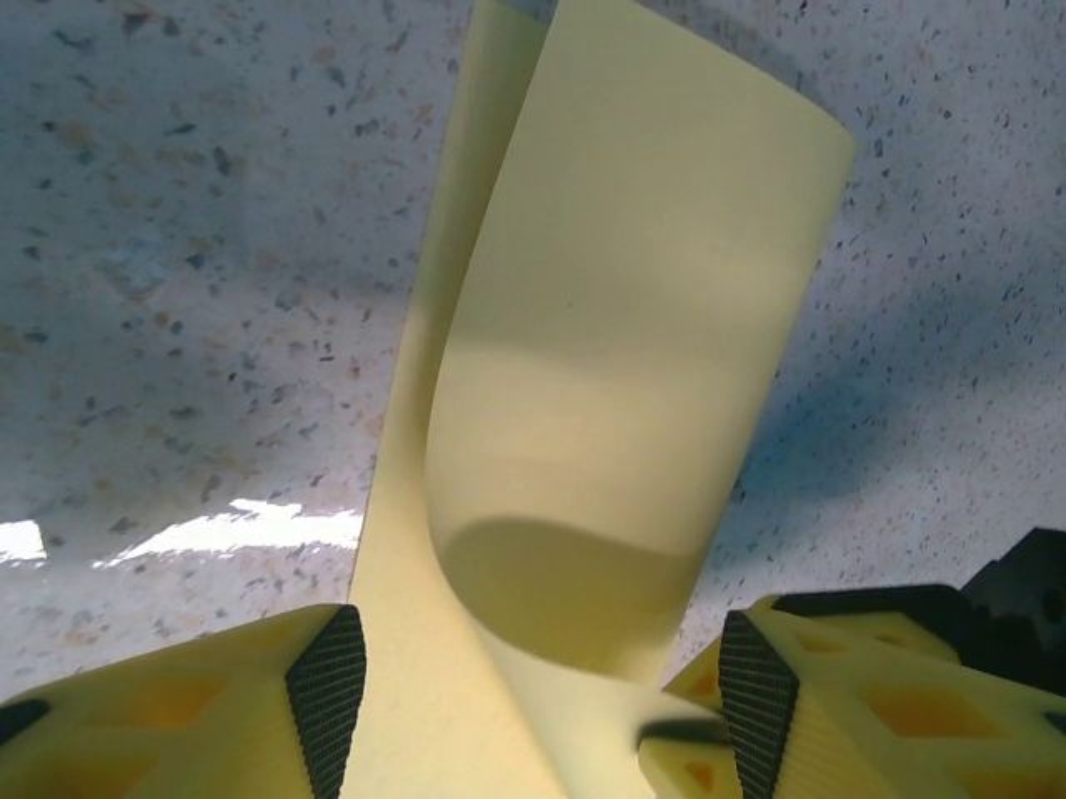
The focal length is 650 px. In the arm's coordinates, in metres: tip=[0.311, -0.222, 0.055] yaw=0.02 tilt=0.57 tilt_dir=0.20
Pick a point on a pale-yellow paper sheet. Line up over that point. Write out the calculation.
Pale-yellow paper sheet: pixel (635, 208)
Spot straight below the gripper: (422, 501)
Gap right in the picture: about 0.050 m
Gap up in the picture: about 0.053 m
Picture right, in the arm's axes = (cos(yaw), sin(yaw)) = (cos(0.02), sin(0.02)) = (1.000, 0.020)
Picture up, in the arm's axes = (-sin(yaw), cos(yaw)) = (-0.020, 1.000)
Move = gap right * picture right + gap up * picture up = 0.050 * (1.000, 0.020) + 0.053 * (-0.020, 1.000) = (0.049, 0.054) m
Target = tip + move = (0.311, -0.222) + (0.049, 0.054) = (0.360, -0.168) m
Length of the move = sqrt(0.049^2 + 0.054^2) = 0.073 m
Lined up before the move (within 0.02 m)? 0.073 >= 0.02, so no
